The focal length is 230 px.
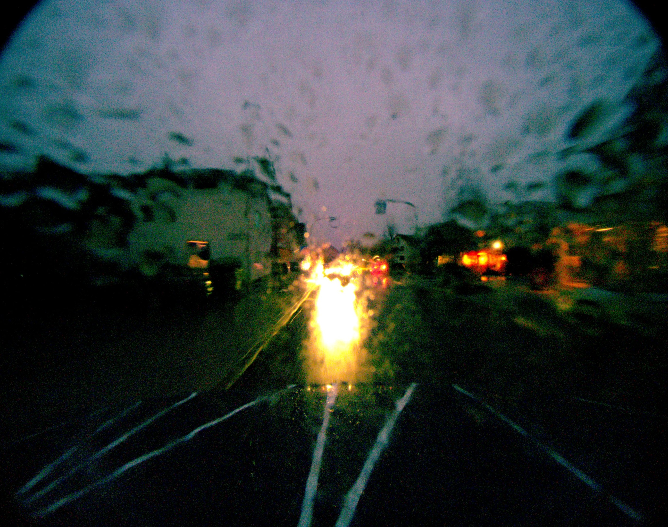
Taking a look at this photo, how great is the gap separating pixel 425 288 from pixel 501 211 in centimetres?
3297

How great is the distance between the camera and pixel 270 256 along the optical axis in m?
22.8

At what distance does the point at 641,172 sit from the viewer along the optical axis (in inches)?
324

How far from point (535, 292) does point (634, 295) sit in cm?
771

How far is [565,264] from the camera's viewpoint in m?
12.1

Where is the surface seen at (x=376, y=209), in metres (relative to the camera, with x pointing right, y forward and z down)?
(2.89, 16.32, -3.91)

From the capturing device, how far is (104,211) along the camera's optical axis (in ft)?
49.1

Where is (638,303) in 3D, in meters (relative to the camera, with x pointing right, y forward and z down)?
(5.65, 4.37, 0.69)

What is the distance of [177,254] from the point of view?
14.7 metres

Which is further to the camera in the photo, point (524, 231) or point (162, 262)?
point (524, 231)

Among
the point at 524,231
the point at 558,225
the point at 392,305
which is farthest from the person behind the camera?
the point at 524,231

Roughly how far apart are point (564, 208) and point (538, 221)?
114 feet

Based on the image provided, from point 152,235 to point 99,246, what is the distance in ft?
10.1

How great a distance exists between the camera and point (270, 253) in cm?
2281

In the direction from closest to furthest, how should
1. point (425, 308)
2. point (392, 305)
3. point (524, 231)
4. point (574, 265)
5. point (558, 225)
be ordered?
point (425, 308) < point (392, 305) < point (558, 225) < point (574, 265) < point (524, 231)

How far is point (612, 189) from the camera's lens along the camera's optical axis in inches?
353

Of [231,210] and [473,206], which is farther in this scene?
[231,210]

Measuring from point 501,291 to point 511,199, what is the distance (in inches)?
1575

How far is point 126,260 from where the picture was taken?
567 inches

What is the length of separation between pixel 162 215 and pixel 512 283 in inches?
882

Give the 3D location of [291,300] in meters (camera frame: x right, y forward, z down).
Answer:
(-1.93, 10.24, 1.52)

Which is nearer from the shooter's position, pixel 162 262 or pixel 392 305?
pixel 392 305

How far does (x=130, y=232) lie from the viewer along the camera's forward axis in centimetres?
1439
